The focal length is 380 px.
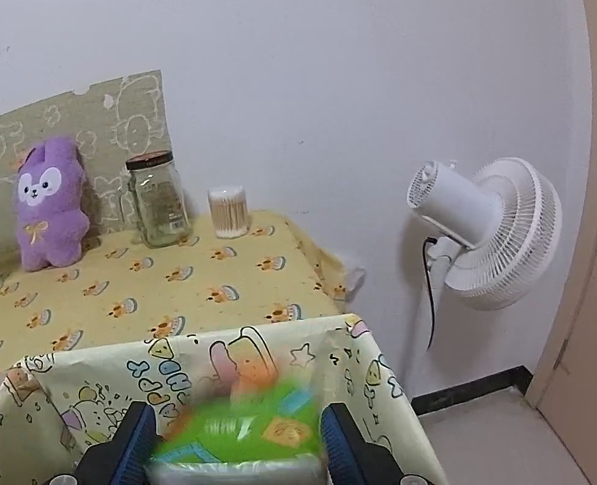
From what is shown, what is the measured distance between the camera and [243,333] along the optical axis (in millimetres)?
185

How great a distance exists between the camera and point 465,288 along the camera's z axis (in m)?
0.620

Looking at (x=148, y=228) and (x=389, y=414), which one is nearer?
(x=389, y=414)

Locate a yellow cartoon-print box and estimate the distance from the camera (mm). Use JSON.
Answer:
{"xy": [93, 378], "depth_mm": 171}

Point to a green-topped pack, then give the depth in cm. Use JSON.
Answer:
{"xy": [240, 433], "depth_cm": 9.4}

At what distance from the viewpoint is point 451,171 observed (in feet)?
1.949

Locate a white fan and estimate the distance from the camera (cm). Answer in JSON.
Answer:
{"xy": [485, 232], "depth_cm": 60.2}

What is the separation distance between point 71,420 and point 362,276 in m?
0.695

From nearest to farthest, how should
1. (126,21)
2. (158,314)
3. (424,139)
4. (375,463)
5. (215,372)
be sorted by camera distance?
(375,463)
(215,372)
(158,314)
(126,21)
(424,139)

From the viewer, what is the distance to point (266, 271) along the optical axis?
0.460 m

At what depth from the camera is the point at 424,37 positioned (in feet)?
2.131

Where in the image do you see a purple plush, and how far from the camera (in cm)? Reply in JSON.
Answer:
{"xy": [51, 207], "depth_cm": 50.3}

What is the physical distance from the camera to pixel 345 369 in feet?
0.643

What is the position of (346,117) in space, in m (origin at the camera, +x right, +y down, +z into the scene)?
(0.095, -0.237, 0.680)

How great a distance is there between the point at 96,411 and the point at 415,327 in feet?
2.809

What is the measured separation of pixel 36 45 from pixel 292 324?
0.668m

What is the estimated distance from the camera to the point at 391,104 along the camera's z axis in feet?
2.262

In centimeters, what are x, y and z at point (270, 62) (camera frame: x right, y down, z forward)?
(-3.7, -32.1, 61.3)

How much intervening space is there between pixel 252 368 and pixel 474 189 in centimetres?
54.7

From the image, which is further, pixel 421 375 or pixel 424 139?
pixel 421 375

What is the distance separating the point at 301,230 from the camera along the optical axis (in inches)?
28.71
